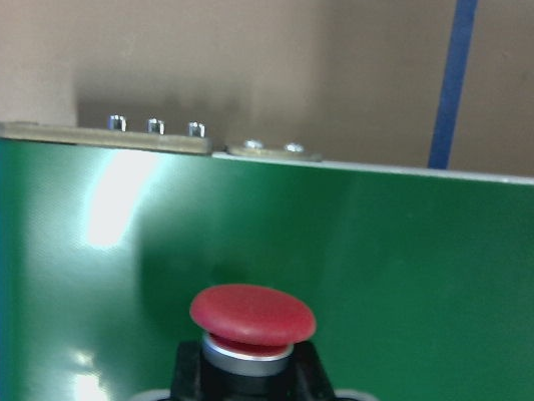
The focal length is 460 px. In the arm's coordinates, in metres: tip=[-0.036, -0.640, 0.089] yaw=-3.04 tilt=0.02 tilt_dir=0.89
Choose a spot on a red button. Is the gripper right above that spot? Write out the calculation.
Red button: pixel (251, 317)
Going straight down, the gripper lands at: (251, 368)
Gap right in the picture ≈ -0.001 m
Gap up in the picture ≈ 0.022 m
Picture right, in the arm's axes = (cos(yaw), sin(yaw)) = (cos(-3.04), sin(-3.04)) = (-0.995, -0.101)
Picture up, in the arm's axes = (-sin(yaw), cos(yaw)) = (0.101, -0.995)
Move = gap right · picture right + gap up · picture up = -0.001 · (-0.995, -0.101) + 0.022 · (0.101, -0.995) = (0.003, -0.022) m
New position = tip + move = (-0.036, -0.640) + (0.003, -0.022) = (-0.033, -0.662) m
Length of the move = √(0.003² + (-0.022)²) = 0.022 m
Lined up (within 0.02 m)? 0.022 ≥ 0.02, so no
